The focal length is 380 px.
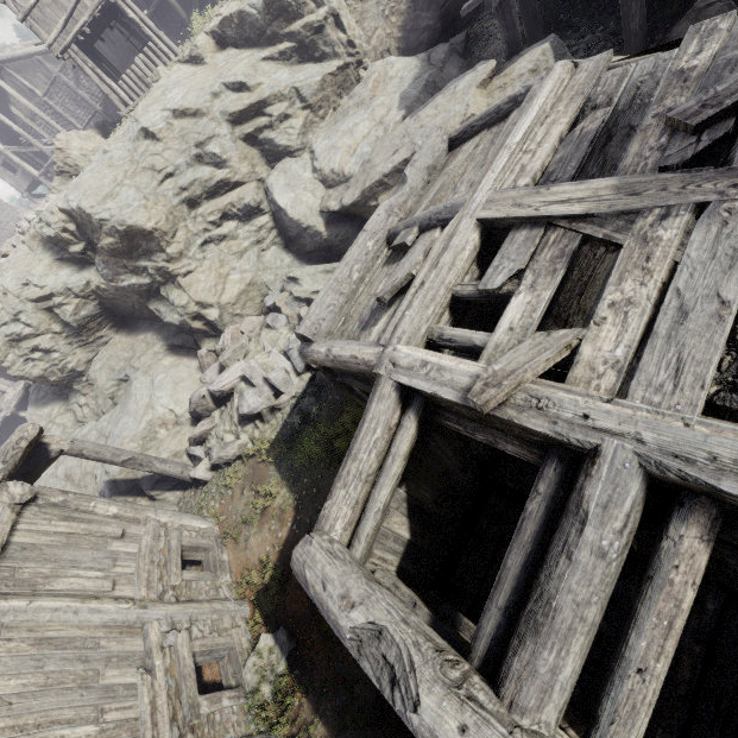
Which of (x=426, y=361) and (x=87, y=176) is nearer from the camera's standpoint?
(x=426, y=361)

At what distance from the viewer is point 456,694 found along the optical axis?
7.84 ft

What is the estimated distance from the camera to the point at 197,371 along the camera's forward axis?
43.6 ft

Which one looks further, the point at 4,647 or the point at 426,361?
the point at 4,647

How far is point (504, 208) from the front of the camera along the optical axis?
4181mm

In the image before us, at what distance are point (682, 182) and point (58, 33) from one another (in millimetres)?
22064

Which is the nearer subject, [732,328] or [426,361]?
[732,328]

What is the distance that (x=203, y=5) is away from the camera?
21322 millimetres

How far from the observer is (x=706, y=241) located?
2716 mm

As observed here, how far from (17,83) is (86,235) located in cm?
3021

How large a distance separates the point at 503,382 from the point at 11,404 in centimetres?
3143

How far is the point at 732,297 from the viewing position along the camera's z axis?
96.2 inches

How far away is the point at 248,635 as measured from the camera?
7.51m

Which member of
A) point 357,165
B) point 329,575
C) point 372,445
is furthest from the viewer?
point 357,165

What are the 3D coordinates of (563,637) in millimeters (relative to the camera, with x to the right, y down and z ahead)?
(1184, 1630, 2280)

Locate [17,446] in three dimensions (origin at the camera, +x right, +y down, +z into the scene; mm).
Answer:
(-7048, 1553, 7695)

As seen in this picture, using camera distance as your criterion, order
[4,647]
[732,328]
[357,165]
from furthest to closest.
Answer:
[357,165], [4,647], [732,328]

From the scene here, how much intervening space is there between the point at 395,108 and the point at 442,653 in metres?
13.1

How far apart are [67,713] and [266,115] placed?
14.5 m

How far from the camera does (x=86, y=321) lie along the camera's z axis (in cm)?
1406

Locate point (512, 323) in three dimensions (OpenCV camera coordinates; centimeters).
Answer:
(133, -41, 349)

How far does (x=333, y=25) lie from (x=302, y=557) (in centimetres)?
1612

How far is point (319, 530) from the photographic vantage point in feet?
12.8
